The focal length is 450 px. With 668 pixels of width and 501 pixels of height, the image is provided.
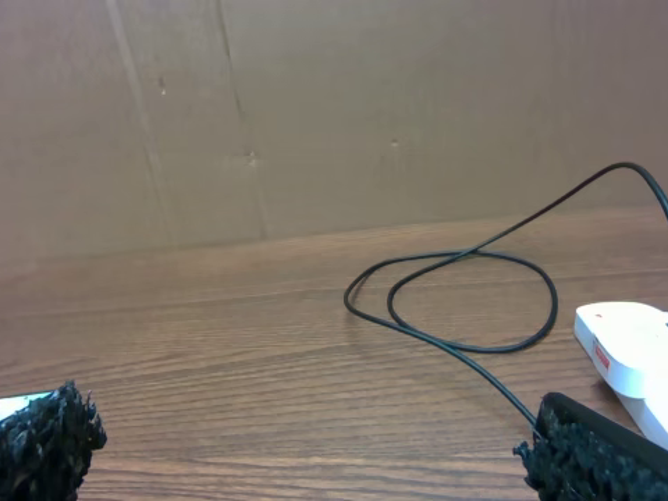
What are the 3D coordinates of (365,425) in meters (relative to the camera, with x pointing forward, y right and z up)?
(0.329, 0.023, -0.127)

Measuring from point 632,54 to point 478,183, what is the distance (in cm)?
21.8

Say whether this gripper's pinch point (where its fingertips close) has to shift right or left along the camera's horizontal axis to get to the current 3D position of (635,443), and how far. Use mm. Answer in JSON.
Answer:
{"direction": "right", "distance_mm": 51}

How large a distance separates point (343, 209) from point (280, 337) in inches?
9.52

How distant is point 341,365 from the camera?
390 millimetres

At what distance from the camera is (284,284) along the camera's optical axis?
53.4cm

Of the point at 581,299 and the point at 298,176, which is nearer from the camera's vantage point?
the point at 581,299

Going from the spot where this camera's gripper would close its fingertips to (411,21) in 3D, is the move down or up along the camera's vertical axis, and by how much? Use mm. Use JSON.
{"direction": "up", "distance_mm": 301}

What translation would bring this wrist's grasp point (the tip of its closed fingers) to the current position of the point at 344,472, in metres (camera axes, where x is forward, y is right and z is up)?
(0.201, 0.010, -0.111)

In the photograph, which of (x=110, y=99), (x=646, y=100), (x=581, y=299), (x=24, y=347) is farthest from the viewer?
(x=110, y=99)

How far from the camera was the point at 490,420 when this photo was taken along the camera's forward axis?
31.5cm

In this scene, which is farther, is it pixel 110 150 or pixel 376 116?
pixel 110 150

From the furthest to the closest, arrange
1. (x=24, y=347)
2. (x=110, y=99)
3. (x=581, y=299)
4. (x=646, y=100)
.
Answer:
(x=110, y=99) > (x=646, y=100) > (x=24, y=347) > (x=581, y=299)

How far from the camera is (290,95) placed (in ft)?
1.867

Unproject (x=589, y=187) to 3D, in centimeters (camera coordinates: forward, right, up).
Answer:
(58.8, 32.8, 8.1)

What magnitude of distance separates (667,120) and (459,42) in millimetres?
268

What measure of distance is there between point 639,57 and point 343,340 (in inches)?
18.48

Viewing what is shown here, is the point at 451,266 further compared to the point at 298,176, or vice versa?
the point at 298,176

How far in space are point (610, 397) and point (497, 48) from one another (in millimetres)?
400

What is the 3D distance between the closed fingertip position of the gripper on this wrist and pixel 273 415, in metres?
0.276

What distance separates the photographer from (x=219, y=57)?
55.7cm

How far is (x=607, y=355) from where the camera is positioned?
11.49 inches

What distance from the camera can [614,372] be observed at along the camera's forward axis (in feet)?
0.944

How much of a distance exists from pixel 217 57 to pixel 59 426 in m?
0.558

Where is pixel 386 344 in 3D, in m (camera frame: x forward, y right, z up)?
(0.406, 0.046, -0.084)

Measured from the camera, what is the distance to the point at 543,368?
352 mm

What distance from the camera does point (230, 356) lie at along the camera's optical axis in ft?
1.399
